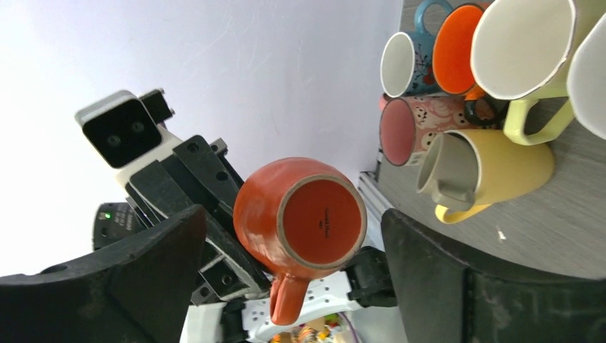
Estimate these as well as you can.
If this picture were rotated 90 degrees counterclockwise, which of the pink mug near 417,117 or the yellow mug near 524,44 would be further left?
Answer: the yellow mug
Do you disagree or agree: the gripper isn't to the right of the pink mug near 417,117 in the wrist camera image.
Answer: agree
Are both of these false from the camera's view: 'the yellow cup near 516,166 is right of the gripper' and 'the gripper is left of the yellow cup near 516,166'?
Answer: no
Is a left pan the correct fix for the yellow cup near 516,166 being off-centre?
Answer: no
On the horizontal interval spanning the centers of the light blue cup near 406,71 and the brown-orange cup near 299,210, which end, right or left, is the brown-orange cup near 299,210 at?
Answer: left
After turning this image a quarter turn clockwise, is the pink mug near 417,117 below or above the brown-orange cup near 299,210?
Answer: below
